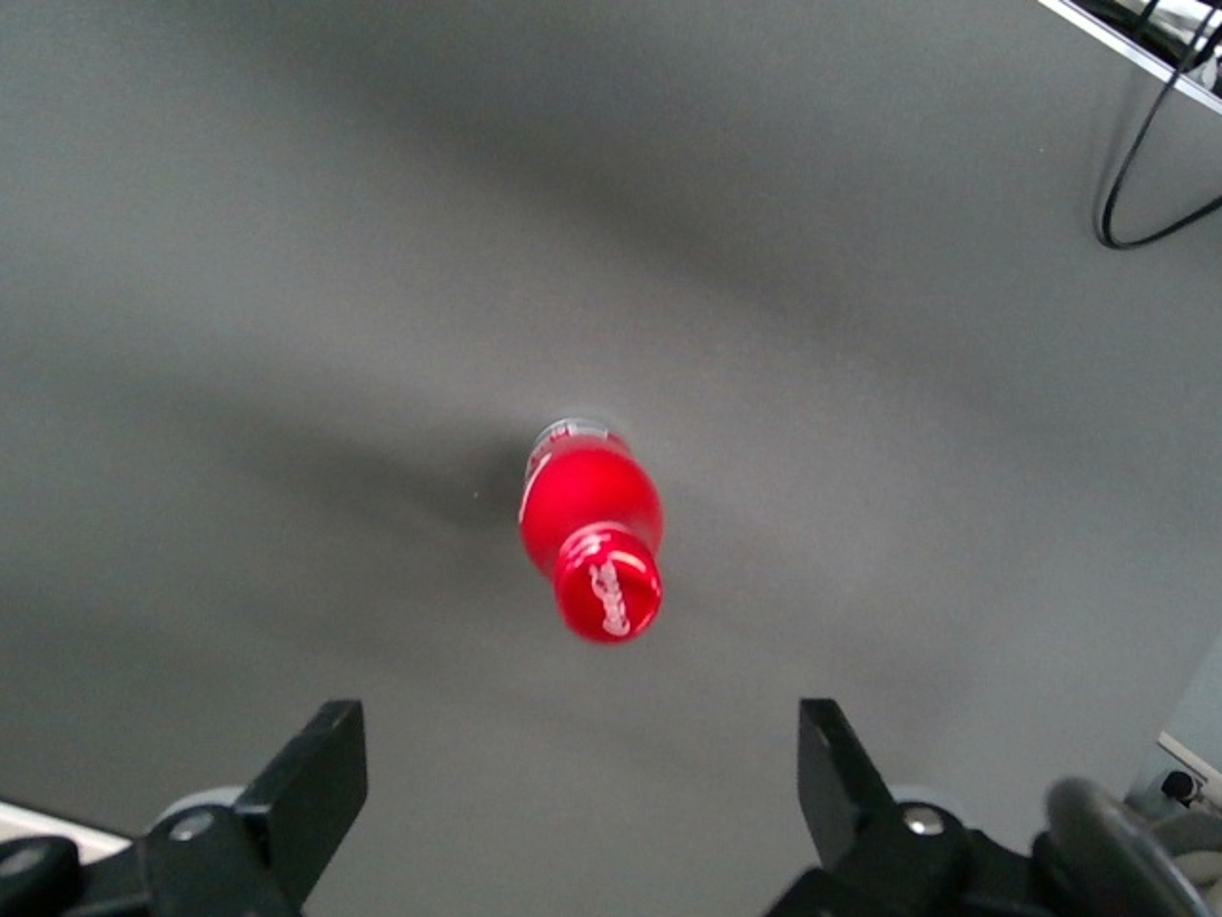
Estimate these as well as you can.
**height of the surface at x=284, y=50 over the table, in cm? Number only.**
0.0

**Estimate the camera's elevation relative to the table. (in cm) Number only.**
36.0

